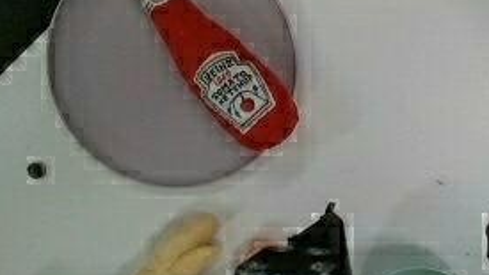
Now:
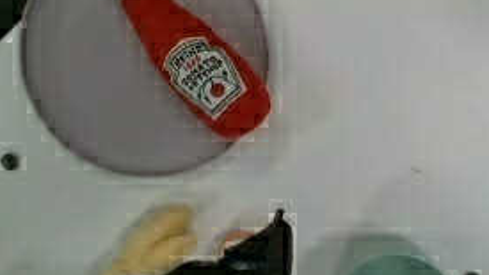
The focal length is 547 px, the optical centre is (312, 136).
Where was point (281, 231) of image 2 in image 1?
on the gripper
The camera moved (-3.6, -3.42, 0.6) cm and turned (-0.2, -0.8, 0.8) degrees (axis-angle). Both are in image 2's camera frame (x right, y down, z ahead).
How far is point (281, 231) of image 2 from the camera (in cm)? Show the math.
Match in image 1: it moves with the camera, so can't triangulate
Estimated depth ≈ 14.2 cm
